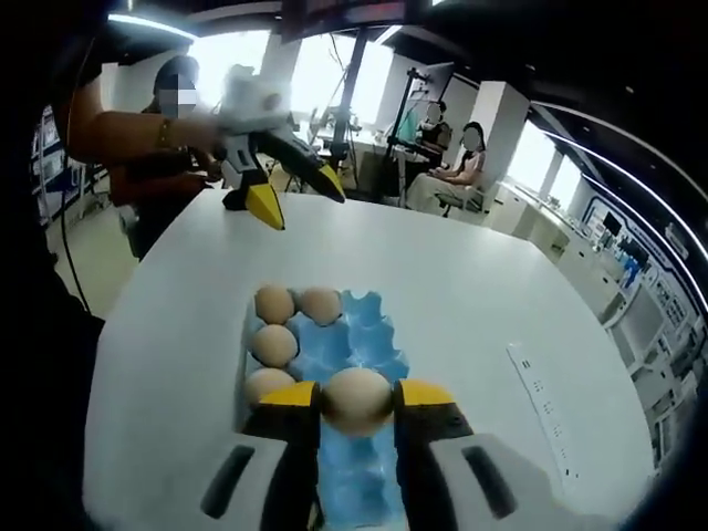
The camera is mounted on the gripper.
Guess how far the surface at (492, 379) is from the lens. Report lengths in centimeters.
24.3 centimeters
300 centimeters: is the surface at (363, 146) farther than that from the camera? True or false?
False
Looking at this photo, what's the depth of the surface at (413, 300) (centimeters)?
33.2 centimeters
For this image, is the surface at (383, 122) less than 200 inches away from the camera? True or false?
True
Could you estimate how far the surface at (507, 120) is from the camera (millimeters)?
2767 millimeters
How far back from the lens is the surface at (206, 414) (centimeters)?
14.6 centimeters
